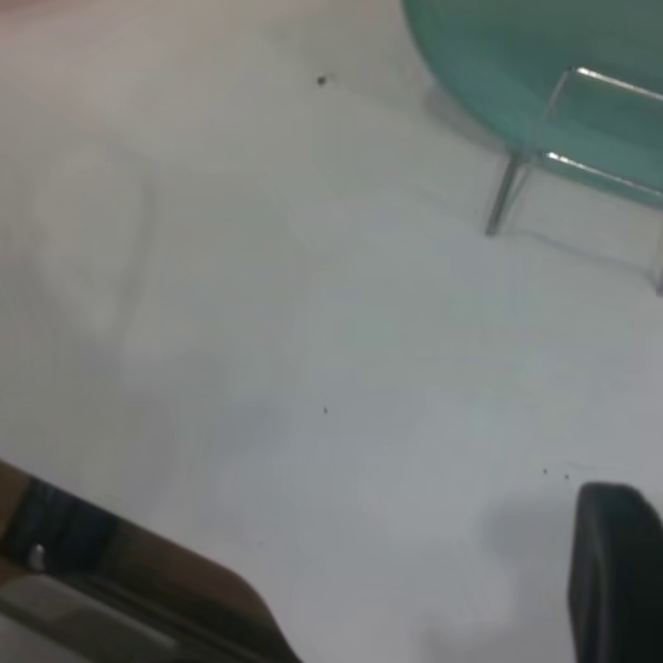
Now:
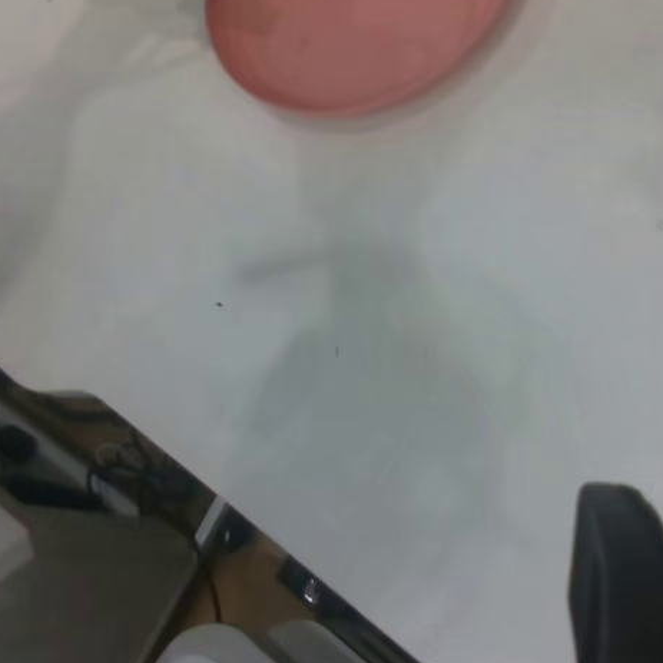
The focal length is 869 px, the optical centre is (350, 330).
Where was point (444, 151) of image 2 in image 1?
[101, 24]
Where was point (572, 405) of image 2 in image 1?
[254, 256]
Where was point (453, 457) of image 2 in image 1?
[147, 323]
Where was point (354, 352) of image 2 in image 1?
[31, 236]
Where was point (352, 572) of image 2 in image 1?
[57, 452]
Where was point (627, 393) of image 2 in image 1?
[302, 237]
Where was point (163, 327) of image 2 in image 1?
out of view
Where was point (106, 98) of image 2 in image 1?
out of view
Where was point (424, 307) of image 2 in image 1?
[100, 182]
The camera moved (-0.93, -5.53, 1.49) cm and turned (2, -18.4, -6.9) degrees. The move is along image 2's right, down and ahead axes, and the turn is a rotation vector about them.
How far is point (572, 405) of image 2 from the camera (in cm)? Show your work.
Same point in image 1: (254, 256)
Lens distortion: small
Without the rotation = (254, 256) rotated by (-2, 18.4, 6.9) degrees = (543, 292)
Disparity in y = 292 - 405 = -113 px
Pixels from centre = 292 - 330 = -38 px
Depth = (focal length * move down - pixels from centre * move ahead) / disparity = (869 * (-5.53) - (-38) * 1.49) / (-113) = (-4805.57 - (-56.62)) / (-113) = -4748.95 / (-113) = 42.0 cm
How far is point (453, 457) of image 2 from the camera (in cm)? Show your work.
Same point in image 1: (147, 323)
Lens distortion: small
Without the rotation = (147, 323) rotated by (-2, 18.4, 6.9) degrees = (430, 346)
Disparity in y = 346 - 457 = -111 px
Pixels from centre = 346 - 330 = 16 px
Depth = (focal length * move down - pixels from centre * move ahead) / disparity = (869 * (-5.53) - 16 * 1.49) / (-111) = (-4805.57 - 23.84) / (-111) = -4829.41 / (-111) = 43.5 cm
